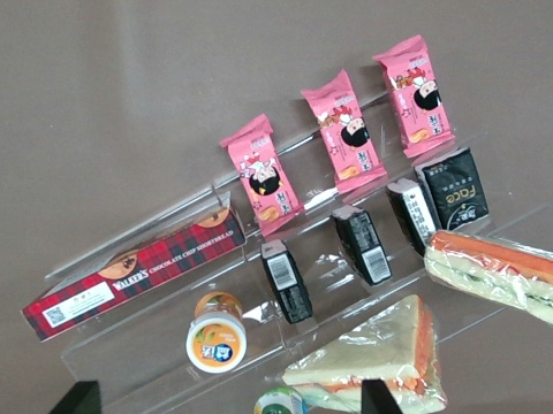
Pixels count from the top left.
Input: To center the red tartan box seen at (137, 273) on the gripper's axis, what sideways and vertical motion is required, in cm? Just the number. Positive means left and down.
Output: (11.9, 2.6)
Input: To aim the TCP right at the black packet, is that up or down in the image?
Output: up
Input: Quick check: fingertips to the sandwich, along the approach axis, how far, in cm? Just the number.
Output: 20.8
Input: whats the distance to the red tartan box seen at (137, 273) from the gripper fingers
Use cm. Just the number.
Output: 31.6
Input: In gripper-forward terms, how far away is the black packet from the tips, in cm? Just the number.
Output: 29.8
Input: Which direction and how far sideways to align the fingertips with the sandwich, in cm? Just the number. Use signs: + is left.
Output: -22.1
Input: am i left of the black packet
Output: yes
